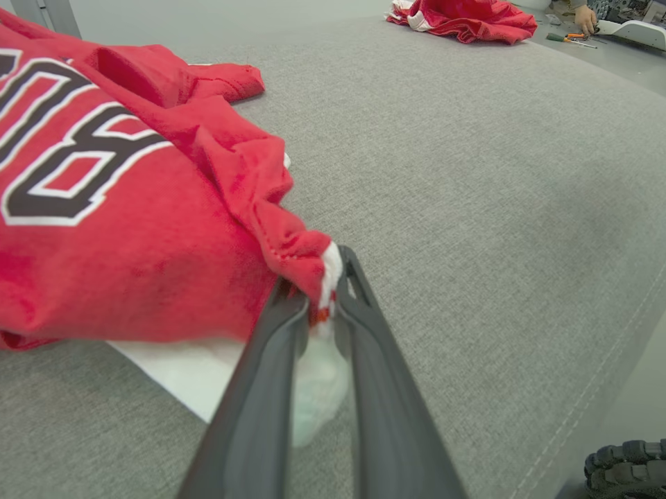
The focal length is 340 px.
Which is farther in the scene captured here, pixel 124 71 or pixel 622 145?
pixel 622 145

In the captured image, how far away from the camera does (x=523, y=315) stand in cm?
17.5

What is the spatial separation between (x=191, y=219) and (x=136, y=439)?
0.078 m

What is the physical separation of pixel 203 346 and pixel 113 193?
0.189 ft

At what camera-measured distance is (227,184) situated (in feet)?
0.347

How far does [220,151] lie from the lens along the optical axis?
11.2 centimetres

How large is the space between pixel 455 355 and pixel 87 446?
0.144 meters

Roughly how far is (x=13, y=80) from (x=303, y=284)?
12.2 centimetres

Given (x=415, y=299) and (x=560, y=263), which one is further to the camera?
(x=560, y=263)

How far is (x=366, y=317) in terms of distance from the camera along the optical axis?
77 millimetres

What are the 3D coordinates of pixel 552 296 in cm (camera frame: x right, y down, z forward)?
(11.6, 2.5, 18.6)

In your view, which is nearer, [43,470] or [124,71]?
[43,470]

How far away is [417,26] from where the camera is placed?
1.417 feet

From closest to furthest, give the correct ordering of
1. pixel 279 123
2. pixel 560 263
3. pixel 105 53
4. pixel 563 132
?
1. pixel 105 53
2. pixel 560 263
3. pixel 279 123
4. pixel 563 132

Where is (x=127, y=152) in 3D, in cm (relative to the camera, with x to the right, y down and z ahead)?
(-6.3, -3.0, 9.9)

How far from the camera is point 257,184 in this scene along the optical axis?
10.6cm

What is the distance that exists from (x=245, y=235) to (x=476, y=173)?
0.594 ft

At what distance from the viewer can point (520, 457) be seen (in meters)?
0.138

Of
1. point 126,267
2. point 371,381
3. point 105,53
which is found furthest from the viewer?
point 105,53

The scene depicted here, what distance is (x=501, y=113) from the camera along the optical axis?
29.2cm

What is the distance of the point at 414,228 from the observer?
0.621 feet

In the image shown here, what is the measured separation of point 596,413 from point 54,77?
0.840ft

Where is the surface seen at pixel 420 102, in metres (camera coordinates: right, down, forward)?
(0.072, -0.122, 0.282)
